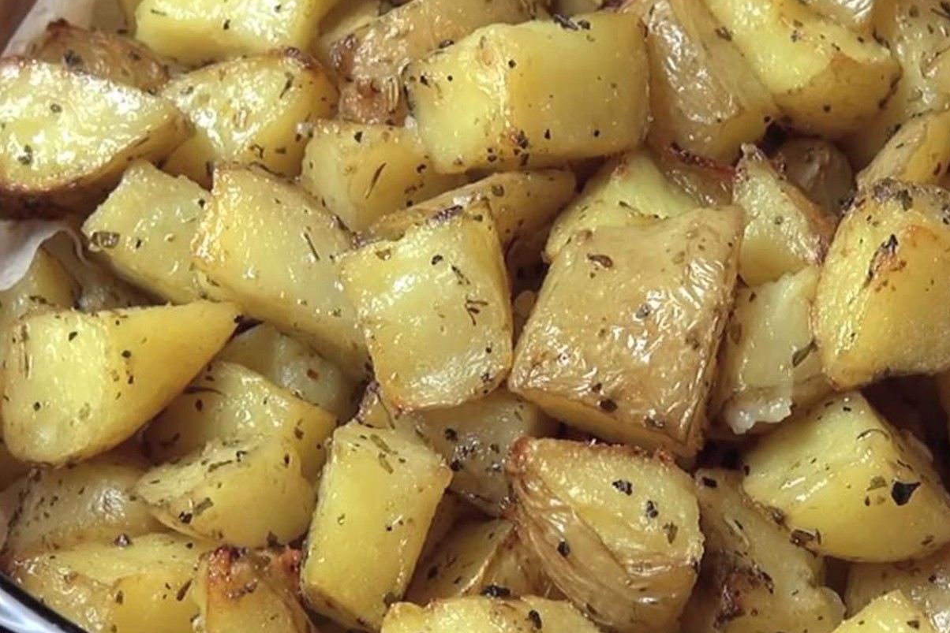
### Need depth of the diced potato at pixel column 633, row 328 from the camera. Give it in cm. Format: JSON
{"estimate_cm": 28.4}

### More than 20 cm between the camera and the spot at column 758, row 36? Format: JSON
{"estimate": true}

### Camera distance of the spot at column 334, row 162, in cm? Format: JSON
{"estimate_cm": 31.2}

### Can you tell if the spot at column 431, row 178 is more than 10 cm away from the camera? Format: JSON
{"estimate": true}

